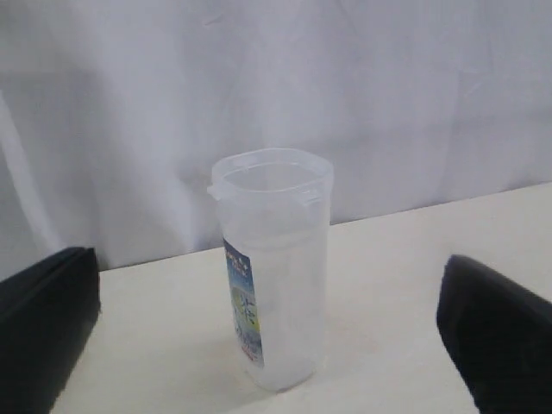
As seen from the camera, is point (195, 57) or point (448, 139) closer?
point (195, 57)

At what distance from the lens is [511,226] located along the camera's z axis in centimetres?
53.8

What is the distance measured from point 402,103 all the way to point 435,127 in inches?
2.57

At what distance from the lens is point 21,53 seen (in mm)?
364

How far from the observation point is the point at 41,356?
0.08m

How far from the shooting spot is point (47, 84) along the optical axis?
38.2 centimetres

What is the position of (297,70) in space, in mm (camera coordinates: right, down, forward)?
(26, -127, 462)

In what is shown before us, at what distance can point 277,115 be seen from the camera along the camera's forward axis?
18.60 inches

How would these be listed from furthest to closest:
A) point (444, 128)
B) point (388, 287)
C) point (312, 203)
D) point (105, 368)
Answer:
point (444, 128) → point (388, 287) → point (105, 368) → point (312, 203)

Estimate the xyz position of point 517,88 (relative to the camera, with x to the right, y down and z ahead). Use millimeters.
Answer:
(321, -131, 568)

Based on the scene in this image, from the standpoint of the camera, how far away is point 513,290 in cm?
8.4

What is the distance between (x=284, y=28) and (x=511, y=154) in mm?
388

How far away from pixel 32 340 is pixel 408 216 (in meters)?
0.54

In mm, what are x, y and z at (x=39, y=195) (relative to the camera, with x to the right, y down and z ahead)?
(-231, 8, 421)

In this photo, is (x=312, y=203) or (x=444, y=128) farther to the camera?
(x=444, y=128)

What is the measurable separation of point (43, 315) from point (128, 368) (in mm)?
308

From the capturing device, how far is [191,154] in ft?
1.50

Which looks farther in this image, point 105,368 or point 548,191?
point 548,191

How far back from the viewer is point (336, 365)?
34.6 cm

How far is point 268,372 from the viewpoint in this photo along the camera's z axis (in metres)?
0.32

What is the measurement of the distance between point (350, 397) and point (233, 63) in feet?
1.05

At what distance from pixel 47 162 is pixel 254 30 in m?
0.24

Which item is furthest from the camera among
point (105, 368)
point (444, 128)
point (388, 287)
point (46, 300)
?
point (444, 128)
